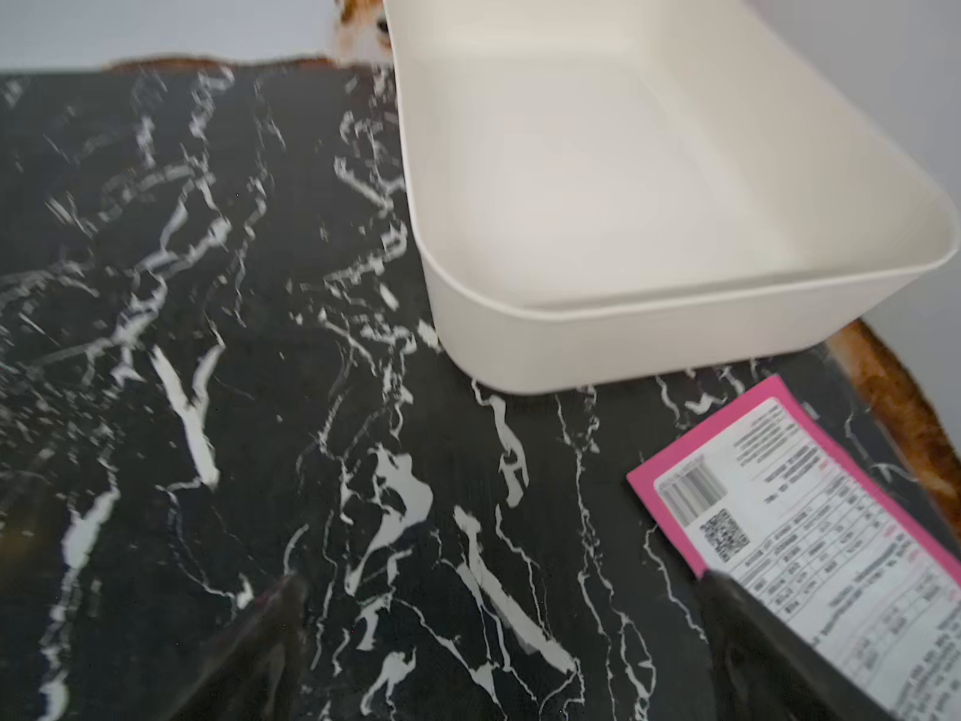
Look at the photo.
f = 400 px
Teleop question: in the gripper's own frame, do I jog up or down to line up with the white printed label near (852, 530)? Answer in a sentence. It's down.
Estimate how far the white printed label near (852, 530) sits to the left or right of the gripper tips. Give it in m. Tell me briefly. Something like 0.162 metres right.
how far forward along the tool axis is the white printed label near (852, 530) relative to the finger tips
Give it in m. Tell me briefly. Approx. 0.077 metres.
